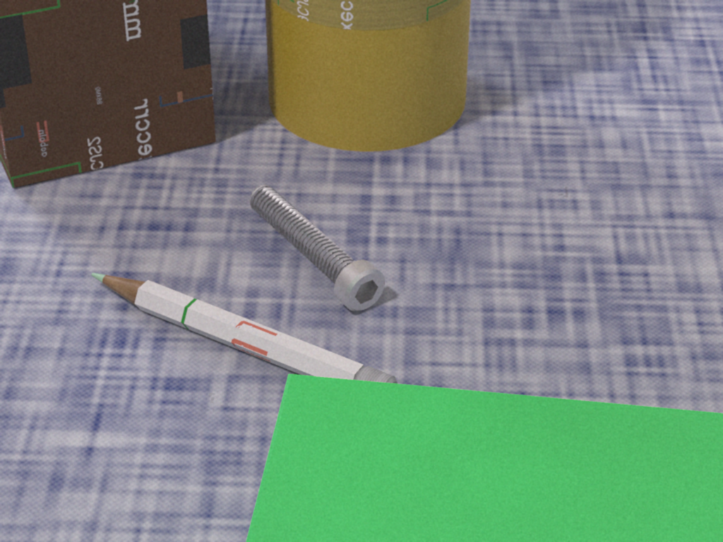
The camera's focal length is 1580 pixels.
**Question:** How far are the bolt located at 320,250 and the pencil located at 240,332 from each other?
**Answer:** Close to 3.6 cm.

**Question:** At what distance from the camera does point 363,25 appear?
**Answer:** Estimated at 43.1 cm.

**Question:** the depth at the bolt located at 320,250?
**Answer:** It's roughly 40.4 cm from the lens.

**Question:** How far does point 458,109 sit from point 31,511?
**Answer:** That's roughly 18.8 cm.

**Question:** Measured from the camera, is point 683,537 farther than point 31,511?
**Answer:** No.

